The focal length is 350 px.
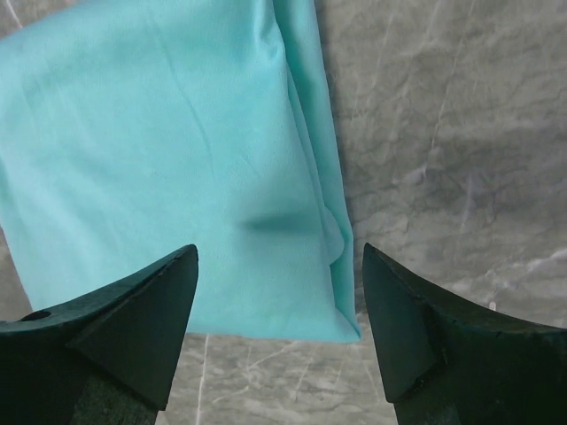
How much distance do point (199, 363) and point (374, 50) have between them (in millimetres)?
251

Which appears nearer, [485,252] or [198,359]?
[485,252]

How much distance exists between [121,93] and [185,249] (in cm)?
9.9

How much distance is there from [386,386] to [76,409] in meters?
0.086

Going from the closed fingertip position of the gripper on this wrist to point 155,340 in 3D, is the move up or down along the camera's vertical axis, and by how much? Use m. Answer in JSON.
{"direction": "down", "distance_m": 0.020}

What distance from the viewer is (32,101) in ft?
0.649

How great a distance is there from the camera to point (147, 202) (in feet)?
0.641

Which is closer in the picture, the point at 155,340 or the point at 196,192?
the point at 155,340

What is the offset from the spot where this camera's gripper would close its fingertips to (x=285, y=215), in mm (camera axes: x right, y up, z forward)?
(3, 16, 19)

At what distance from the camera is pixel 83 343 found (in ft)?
0.227

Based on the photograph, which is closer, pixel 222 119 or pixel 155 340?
pixel 155 340

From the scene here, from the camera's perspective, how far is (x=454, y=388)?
0.215 feet

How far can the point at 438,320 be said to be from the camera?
73mm

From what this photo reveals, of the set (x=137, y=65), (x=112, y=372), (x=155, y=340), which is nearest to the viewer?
(x=112, y=372)

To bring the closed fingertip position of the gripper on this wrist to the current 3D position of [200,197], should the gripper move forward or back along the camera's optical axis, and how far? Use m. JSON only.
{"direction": "forward", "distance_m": 0.034}

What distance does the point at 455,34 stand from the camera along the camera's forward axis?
14.4 cm

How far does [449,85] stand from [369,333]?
0.146 m

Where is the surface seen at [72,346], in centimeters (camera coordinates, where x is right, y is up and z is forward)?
(-4.2, -2.6, 6.6)

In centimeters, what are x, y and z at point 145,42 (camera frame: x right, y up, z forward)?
(-6.9, 8.1, 16.5)

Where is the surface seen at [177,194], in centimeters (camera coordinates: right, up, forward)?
(-6.1, 0.9, 18.8)

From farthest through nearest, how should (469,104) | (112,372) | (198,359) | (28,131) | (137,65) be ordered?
(198,359) > (28,131) > (137,65) > (469,104) > (112,372)

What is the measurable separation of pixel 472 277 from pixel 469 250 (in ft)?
0.053

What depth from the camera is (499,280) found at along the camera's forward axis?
6.94 inches

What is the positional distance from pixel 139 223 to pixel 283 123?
106 mm

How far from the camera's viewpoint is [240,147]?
168mm

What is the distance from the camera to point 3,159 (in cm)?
22.3

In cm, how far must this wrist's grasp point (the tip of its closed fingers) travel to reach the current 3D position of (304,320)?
5.5
